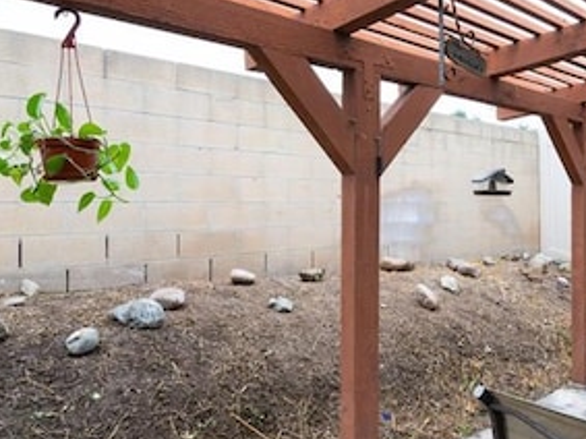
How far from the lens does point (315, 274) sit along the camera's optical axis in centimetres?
475

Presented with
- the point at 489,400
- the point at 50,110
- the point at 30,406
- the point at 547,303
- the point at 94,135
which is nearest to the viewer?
the point at 489,400

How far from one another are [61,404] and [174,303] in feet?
3.24

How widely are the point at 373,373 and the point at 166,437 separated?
1.08 meters

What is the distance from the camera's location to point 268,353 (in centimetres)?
355

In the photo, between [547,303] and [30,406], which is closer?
[30,406]

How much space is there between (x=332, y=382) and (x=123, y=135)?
2.20m

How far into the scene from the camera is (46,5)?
198 cm

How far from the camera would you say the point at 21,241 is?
3782 millimetres

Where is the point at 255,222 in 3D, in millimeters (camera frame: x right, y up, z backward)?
(-244, -22, -4661)

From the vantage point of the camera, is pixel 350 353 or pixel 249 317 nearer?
pixel 350 353

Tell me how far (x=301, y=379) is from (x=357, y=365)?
955 millimetres

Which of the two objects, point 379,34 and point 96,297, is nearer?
point 379,34

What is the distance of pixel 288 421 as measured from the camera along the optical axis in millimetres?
3169

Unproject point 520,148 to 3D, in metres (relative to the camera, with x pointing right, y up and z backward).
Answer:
(3.25, 1.01, -7.20)

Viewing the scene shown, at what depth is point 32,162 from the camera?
2.23 metres

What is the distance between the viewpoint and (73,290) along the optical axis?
3919 millimetres

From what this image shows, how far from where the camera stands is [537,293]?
576 cm

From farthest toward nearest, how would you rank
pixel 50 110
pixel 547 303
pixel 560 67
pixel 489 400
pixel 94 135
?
pixel 547 303
pixel 50 110
pixel 560 67
pixel 94 135
pixel 489 400

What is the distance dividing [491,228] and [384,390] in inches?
150

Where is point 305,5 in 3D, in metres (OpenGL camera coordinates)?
(0.08, 1.00, -2.58)

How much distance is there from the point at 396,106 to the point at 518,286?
12.9 ft

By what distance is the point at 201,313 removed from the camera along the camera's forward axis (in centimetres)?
377
